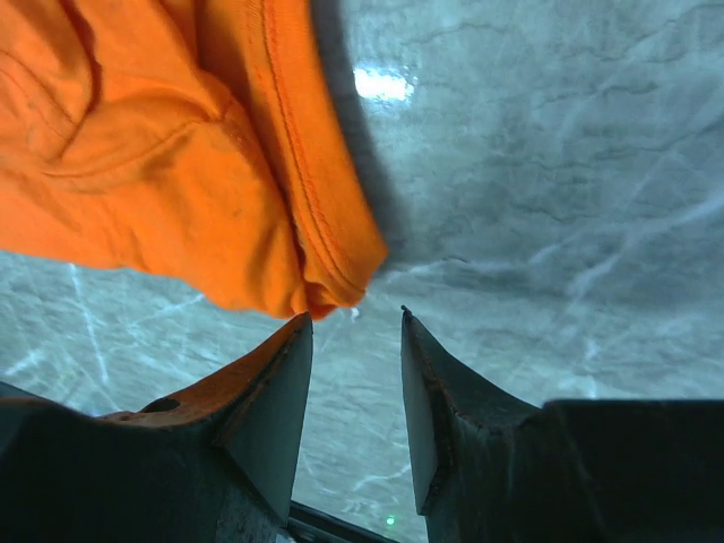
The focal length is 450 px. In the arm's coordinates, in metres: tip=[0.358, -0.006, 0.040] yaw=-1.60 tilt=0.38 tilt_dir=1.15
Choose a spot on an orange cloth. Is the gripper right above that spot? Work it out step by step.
Orange cloth: at (172, 144)
Where the gripper would land: (367, 301)
Error right in the picture ≈ -0.063 m
Error up in the picture ≈ 0.051 m
Picture right, in the arm's axes = (cos(yaw), sin(yaw)) = (cos(-1.60), sin(-1.60)) = (-0.029, -1.000)
Picture up, in the arm's axes = (-sin(yaw), cos(yaw)) = (1.000, -0.029)
Move = error right × picture right + error up × picture up = -0.063 × (-0.029, -1.000) + 0.051 × (1.000, -0.029) = (0.053, 0.062) m
Target = tip + move = (0.358, -0.006) + (0.053, 0.062) = (0.411, 0.056) m
Distance to move = √(0.053² + 0.062²) = 0.082 m
Lined up (within 0.02 m)? 0.082 ≥ 0.02, so no
